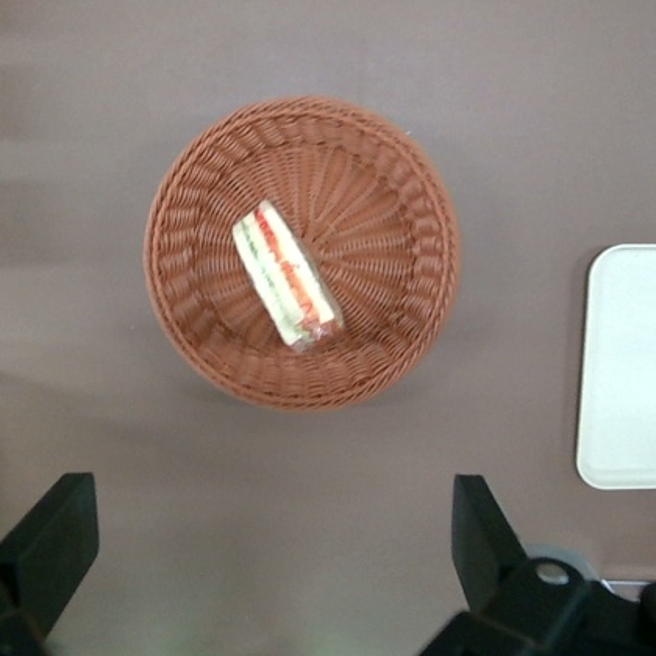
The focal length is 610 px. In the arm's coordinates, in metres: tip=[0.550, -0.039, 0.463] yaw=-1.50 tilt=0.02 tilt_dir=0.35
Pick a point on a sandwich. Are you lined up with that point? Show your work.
Sandwich: at (285, 277)
Going straight down, the gripper lands at: (310, 291)
Offset right in the image: about -0.022 m
Offset up in the image: about 0.011 m
Image right, in the arm's axes = (cos(yaw), sin(yaw)) = (cos(-1.50), sin(-1.50)) = (0.071, -0.997)
Image up, in the arm's axes = (-sin(yaw), cos(yaw)) = (0.997, 0.071)
Move = offset right * image right + offset up * image up = -0.022 * (0.071, -0.997) + 0.011 * (0.997, 0.071) = (0.009, 0.023) m
New position = tip + move = (0.550, -0.039) + (0.009, 0.023) = (0.559, -0.016) m
Distance to move = sqrt(0.009^2 + 0.023^2) = 0.025 m
Lined up (within 0.02 m)? 0.025 >= 0.02, so no
